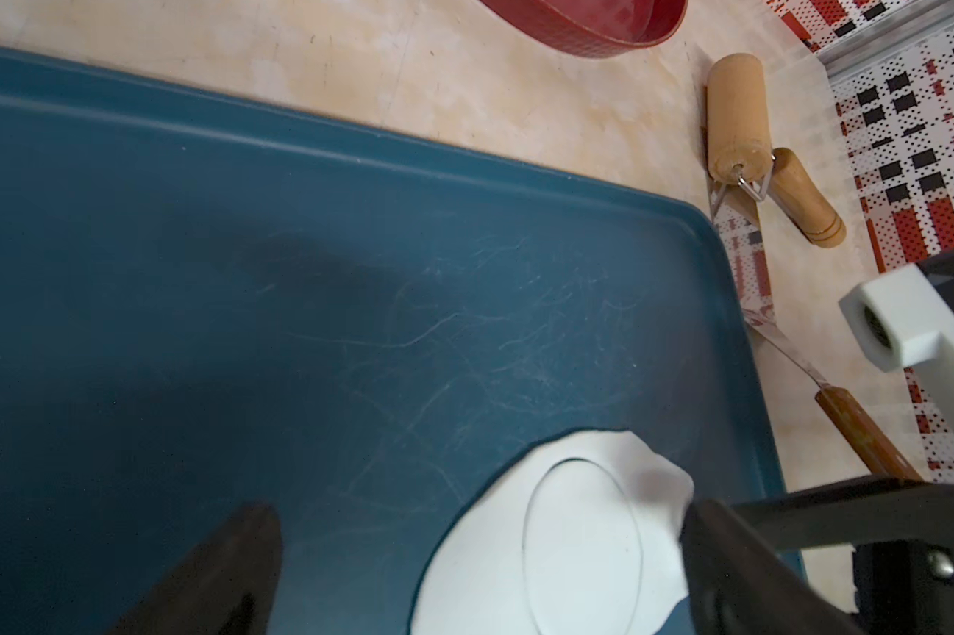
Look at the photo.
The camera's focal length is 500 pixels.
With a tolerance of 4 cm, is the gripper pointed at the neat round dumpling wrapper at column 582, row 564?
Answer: Nope.
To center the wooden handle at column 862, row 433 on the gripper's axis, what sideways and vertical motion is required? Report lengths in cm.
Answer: 21.3 right, 12.0 down
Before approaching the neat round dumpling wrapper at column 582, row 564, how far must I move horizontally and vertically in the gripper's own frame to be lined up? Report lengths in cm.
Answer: 4.0 right, 9.5 down
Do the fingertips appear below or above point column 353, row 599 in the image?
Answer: Above.
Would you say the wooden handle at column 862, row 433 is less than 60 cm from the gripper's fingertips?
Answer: Yep.
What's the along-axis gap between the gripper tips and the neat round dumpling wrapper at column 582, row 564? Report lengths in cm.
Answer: 5.4
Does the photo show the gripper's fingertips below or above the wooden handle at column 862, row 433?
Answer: Below.
